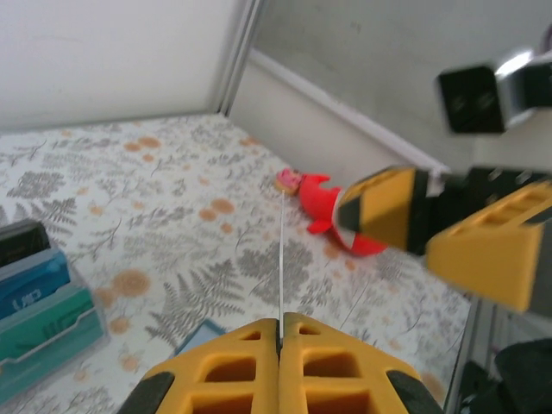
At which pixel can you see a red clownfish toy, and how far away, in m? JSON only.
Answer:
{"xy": [326, 203], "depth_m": 0.615}

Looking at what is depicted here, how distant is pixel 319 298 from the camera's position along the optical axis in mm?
497

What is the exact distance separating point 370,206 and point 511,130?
94mm

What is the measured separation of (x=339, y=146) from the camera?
32.98 inches

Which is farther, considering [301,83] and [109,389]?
[301,83]

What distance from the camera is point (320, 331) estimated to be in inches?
3.16

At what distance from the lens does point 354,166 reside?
2.733 feet

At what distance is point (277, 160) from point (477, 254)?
0.667 meters

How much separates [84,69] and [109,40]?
0.069 meters

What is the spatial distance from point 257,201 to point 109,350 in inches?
14.13

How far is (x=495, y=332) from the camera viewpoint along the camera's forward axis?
0.594 metres

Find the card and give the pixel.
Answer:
[282,258]

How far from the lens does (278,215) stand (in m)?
0.621

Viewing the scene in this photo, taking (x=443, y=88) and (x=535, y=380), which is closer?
(x=443, y=88)

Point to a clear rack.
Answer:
(35, 302)

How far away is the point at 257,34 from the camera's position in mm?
856

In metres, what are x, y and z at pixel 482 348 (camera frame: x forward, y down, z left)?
(0.548, 0.231, -0.343)

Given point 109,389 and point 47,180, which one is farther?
point 47,180

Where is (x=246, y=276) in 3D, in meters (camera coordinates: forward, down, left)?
(0.477, 0.097, 0.037)

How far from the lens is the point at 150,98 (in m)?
0.767
